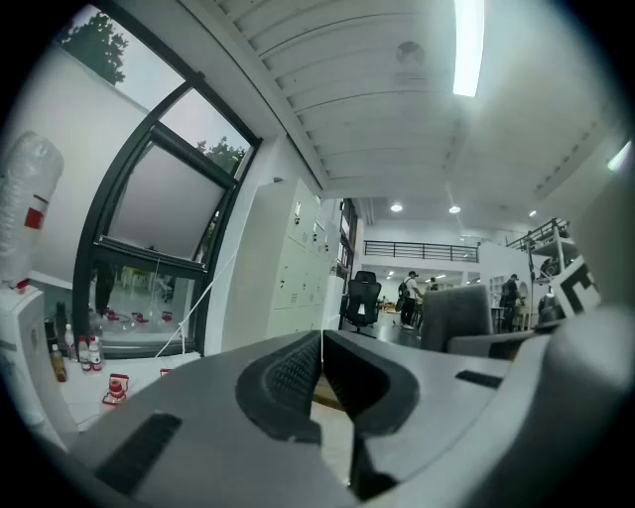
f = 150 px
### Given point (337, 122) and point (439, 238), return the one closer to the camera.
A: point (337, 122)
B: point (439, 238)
A: point (337, 122)

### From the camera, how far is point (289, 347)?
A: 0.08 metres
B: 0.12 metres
A: 0.08 metres

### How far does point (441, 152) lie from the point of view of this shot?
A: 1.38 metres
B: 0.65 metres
A: 1.38 metres

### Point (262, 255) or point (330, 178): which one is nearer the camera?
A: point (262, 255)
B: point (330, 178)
A: point (262, 255)

